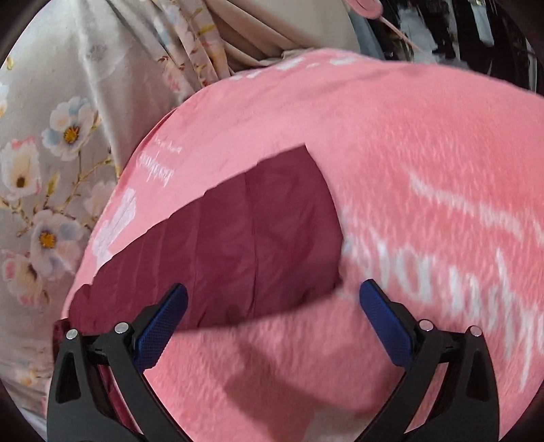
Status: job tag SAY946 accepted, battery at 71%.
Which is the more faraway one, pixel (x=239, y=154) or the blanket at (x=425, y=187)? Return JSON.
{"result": "pixel (x=239, y=154)"}
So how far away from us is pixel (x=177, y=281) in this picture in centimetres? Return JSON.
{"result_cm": 17.8}
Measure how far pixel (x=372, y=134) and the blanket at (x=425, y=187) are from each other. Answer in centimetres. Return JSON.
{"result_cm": 7.4}
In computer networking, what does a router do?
A router forwards data packets between different networks.
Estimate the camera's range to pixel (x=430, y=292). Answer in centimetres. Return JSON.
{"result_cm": 8.4}
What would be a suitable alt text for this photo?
Two black gripper fingers reach toward a folded maroon cloth lying on a pink fabric surface.
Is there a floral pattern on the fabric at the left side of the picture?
Yes, there is.
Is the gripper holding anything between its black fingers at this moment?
No, the fingers are open with nothing gripped between them.
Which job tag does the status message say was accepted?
SAY946
